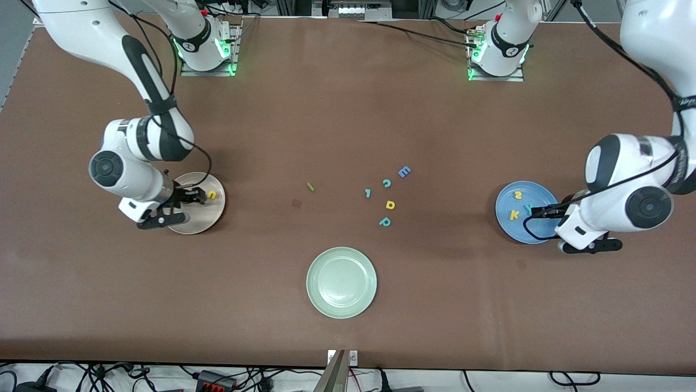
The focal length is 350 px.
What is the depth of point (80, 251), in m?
1.059
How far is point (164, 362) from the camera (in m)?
0.966
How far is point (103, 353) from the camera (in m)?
0.965
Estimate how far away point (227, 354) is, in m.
0.969
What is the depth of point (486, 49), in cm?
120.6
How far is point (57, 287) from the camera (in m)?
1.022
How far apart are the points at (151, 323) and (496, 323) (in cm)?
96.2
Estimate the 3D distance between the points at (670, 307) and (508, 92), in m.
0.802
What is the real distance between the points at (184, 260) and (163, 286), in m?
0.088
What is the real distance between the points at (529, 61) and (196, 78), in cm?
119.7
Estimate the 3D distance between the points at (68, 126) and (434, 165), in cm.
123.4
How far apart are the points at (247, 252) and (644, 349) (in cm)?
114.3
